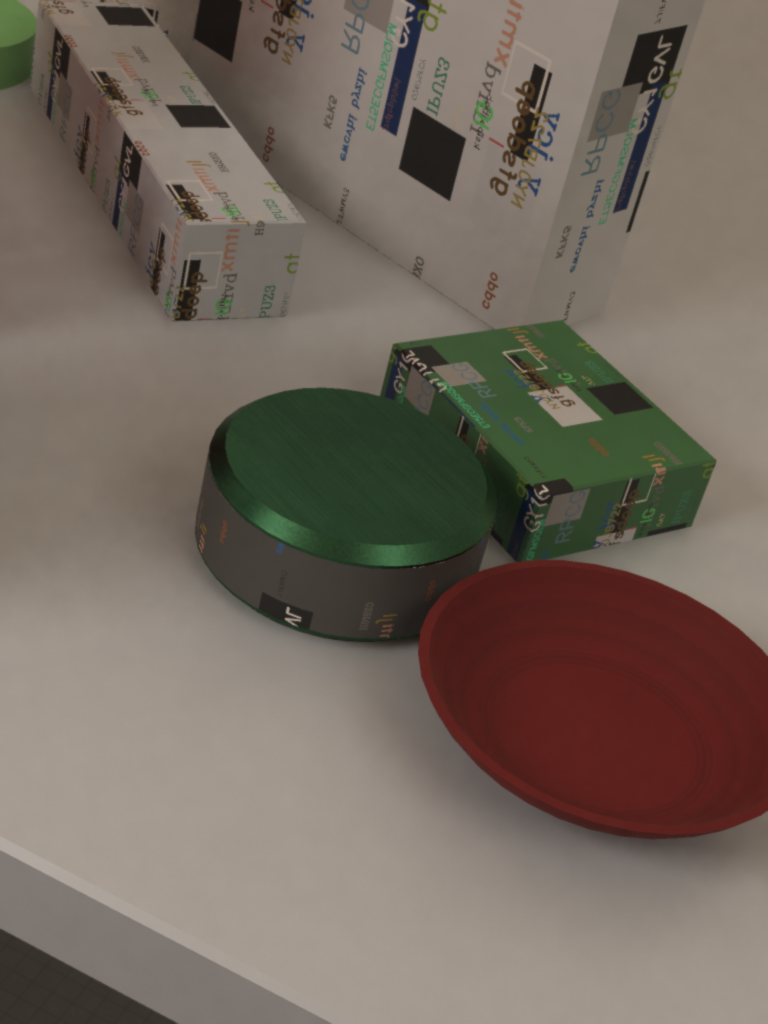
Query: Compute the norm of the vector from the box near [555, 437] to the bowl near [602, 697]. (in m) Reply in plain English.
Result: The direct distance between the box near [555, 437] and the bowl near [602, 697] works out to 0.096 meters.
Query: Teleop here, how wide is the can near [341, 512] so I can set the jaws (m)? Reply in plain English.
Result: Edge to edge, the can near [341, 512] spans 0.082 meters.
